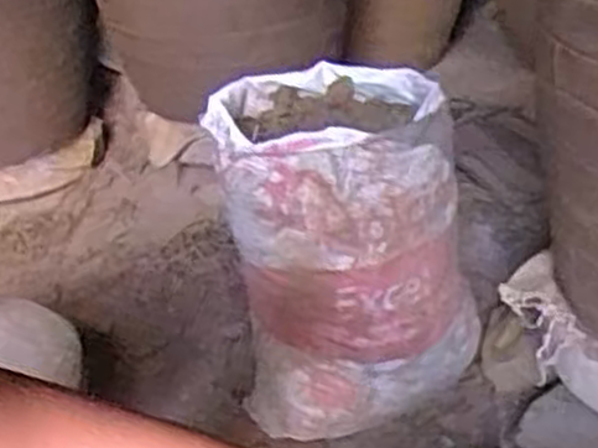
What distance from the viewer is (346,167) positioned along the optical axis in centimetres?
100.9

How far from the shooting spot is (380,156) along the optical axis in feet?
3.307

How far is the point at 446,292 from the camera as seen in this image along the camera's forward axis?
43.59 inches

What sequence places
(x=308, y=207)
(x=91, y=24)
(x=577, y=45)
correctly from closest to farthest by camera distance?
1. (x=577, y=45)
2. (x=308, y=207)
3. (x=91, y=24)

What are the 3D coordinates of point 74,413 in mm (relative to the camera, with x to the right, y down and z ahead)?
(-80, 68, 333)

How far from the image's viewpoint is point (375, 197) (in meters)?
1.013

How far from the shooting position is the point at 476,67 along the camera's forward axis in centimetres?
192.5

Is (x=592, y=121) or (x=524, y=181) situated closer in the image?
(x=592, y=121)

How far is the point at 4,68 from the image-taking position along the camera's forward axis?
1601 millimetres

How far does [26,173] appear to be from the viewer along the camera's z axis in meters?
1.705

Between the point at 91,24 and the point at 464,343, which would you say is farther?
the point at 91,24

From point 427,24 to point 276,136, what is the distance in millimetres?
862

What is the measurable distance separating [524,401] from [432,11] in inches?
36.25

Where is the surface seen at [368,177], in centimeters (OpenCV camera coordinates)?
(7.6, -5.1, 100.8)

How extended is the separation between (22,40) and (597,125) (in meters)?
1.142

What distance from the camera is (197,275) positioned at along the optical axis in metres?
1.485

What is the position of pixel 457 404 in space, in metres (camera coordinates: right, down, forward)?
(0.199, 0.226, 1.152)

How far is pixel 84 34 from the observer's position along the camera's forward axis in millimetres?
1724

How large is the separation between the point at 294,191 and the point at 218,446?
0.694m

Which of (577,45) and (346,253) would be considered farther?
(346,253)

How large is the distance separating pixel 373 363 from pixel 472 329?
18.0 cm

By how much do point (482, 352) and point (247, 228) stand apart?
0.359 meters

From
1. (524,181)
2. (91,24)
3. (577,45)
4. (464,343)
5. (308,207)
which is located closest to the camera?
(577,45)
